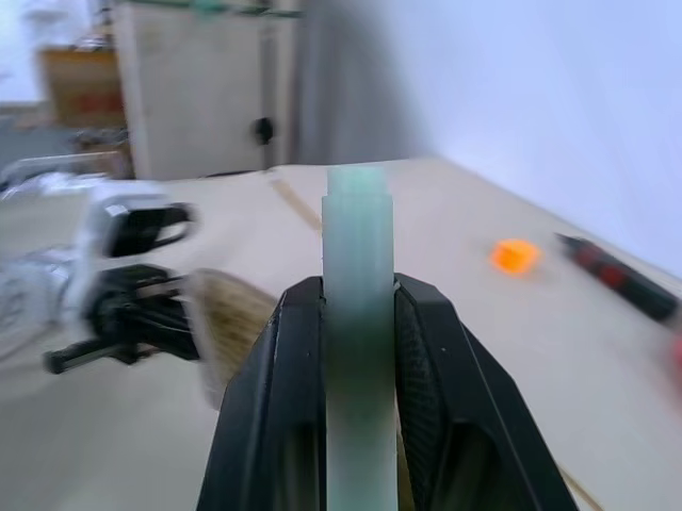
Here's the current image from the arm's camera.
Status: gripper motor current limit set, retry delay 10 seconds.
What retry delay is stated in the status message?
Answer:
10 seconds
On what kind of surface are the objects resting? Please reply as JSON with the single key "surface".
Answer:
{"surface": "a pale, light-coloured flat surface"}
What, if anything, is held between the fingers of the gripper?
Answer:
The gripper is holding a long, pale green, translucent-looking object.
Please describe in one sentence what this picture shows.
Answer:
The picture shows a dark two-fingered gripper above a pale surface, with several blurred objects around it and a cabinet and a brown box in the background.
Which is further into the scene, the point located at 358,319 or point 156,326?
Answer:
point 156,326
